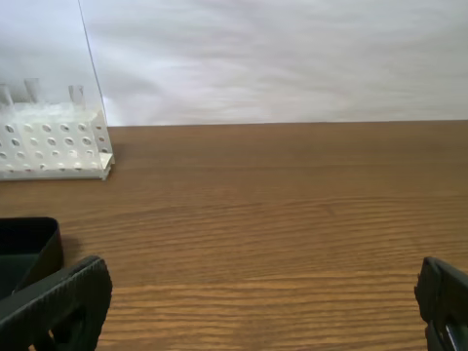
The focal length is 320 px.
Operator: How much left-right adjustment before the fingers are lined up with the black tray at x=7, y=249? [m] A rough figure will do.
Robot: Roughly 0.27 m left.
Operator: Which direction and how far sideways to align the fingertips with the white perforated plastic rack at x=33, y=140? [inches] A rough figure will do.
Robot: About 13 in left, I think.
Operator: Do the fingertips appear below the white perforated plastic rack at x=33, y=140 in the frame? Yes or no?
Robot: Yes.
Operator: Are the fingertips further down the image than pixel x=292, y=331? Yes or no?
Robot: No.
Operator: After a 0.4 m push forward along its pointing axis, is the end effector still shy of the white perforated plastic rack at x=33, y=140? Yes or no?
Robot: no
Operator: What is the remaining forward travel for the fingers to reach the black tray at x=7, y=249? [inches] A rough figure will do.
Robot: I'd say 6 in.
